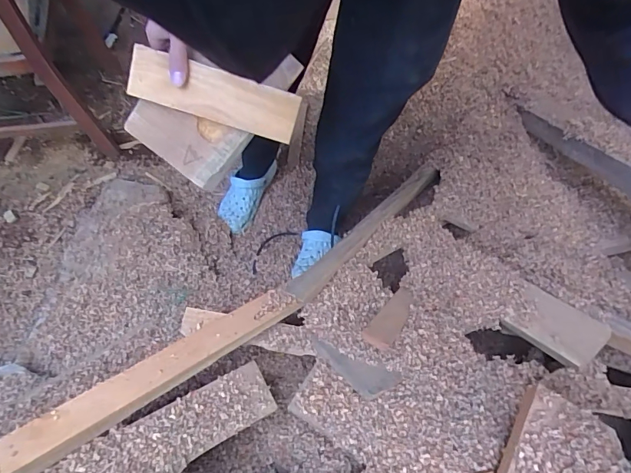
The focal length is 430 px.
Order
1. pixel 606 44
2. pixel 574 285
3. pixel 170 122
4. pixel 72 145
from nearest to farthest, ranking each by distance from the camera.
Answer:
pixel 606 44 < pixel 170 122 < pixel 574 285 < pixel 72 145

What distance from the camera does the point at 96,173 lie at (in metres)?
1.392

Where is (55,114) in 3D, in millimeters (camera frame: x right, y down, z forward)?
(-900, -424, 1490)

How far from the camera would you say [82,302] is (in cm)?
106.2

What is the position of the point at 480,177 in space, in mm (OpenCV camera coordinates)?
(469, -166, 1218)

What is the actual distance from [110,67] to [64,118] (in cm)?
25.1

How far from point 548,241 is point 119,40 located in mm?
1660

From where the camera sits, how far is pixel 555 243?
3.788 feet

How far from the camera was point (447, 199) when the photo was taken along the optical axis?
1142mm

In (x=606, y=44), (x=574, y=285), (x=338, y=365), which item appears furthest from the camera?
(x=574, y=285)

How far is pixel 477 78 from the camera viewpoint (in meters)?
1.600

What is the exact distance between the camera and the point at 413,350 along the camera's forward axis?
0.775 m

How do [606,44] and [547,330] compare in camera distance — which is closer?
[606,44]

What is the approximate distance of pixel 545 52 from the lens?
170.8cm

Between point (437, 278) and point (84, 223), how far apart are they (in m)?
1.018

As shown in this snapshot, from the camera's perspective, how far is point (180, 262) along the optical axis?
111.1 cm

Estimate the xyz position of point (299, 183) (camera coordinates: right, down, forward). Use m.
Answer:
(-0.050, -0.170, 1.369)

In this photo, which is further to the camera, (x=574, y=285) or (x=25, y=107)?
(x=25, y=107)

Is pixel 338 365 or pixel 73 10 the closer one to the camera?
pixel 338 365

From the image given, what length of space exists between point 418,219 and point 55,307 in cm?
95.8

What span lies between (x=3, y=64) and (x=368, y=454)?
1.232m

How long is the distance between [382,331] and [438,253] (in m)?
0.340

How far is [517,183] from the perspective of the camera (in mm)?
1325
